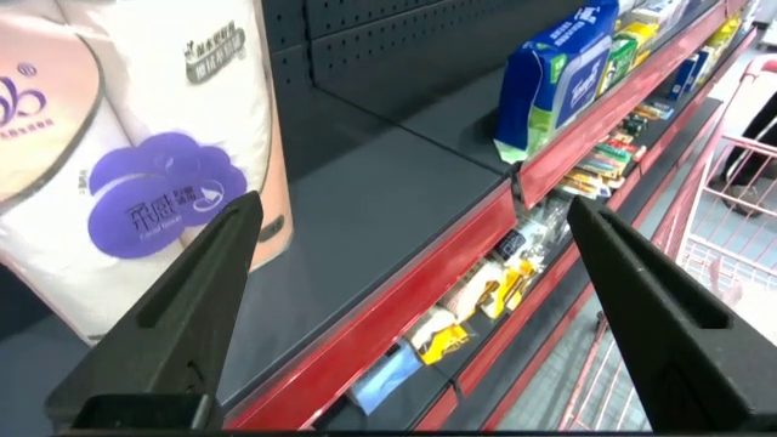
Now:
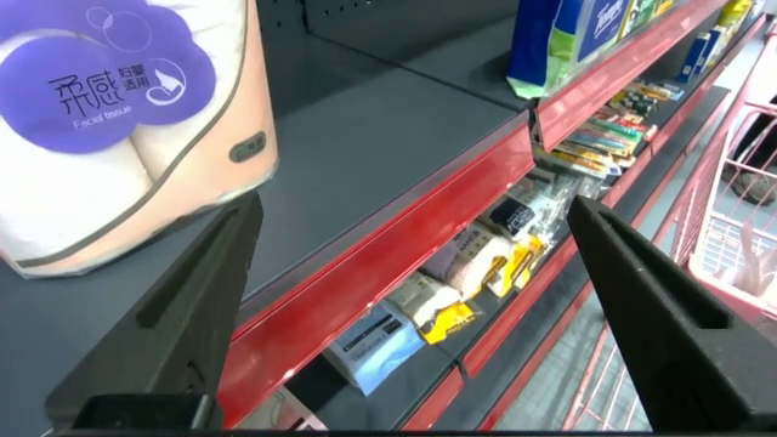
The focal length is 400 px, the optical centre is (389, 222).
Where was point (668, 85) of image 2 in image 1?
[658, 104]
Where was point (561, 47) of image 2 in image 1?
[540, 121]
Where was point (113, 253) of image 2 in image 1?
hidden
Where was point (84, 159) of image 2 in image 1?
[145, 259]
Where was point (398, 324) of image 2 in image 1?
[397, 347]
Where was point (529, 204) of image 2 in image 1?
[521, 230]
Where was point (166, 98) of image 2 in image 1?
[208, 206]
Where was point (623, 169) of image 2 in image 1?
[612, 190]
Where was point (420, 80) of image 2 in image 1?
[416, 141]
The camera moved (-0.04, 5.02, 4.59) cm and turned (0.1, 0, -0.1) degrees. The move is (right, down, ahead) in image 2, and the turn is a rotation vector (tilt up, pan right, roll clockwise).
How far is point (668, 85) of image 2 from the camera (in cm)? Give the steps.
Same point in image 1: (658, 104)
Lens distortion: small
Corrected for the turn = (658, 104) rotated by (-0.1, 0, 0.1) degrees = (658, 105)
Shift in y = 105 − 85 = 20 px
Pixels from centre = 105 − 222 = -117 px
Depth = (focal length × move down − pixels from centre × move ahead) / shift = (400 × 5.02 − (-117) × 4.59) / 20 = (2008 − (-537.03)) / 20 = 2545.03 / 20 = 127.3 cm
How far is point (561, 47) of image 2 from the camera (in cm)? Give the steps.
Same point in image 1: (540, 121)
Lens distortion: small
Corrected for the turn = (540, 121) rotated by (-0.1, 0, 0.1) degrees = (540, 122)
Shift in y = 122 − 47 = 75 px
Pixels from centre = 122 − 222 = -100 px
Depth = (focal length × move down − pixels from centre × move ahead) / shift = (400 × 5.02 − (-100) × 4.59) / 75 = (2008 − (-459)) / 75 = 2467 / 75 = 32.9 cm
